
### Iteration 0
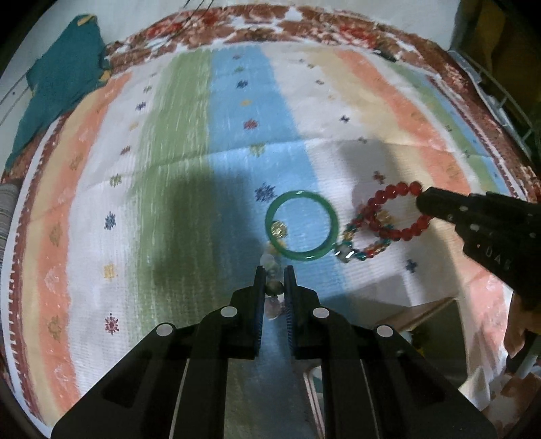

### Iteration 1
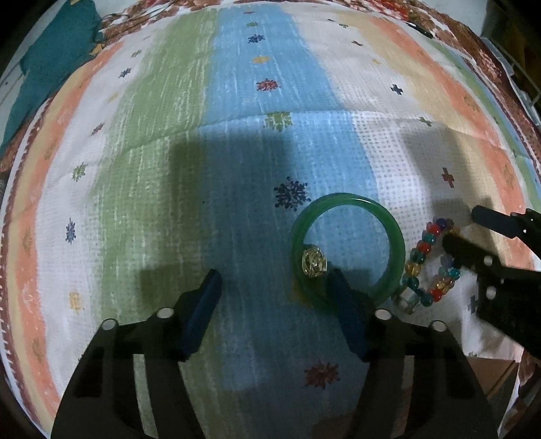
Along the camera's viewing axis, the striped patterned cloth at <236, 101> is 15 cm out.
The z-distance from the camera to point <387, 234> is 12 cm.
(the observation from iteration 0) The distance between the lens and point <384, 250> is 20 cm.
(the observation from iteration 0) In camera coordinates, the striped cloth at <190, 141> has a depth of 24 cm.
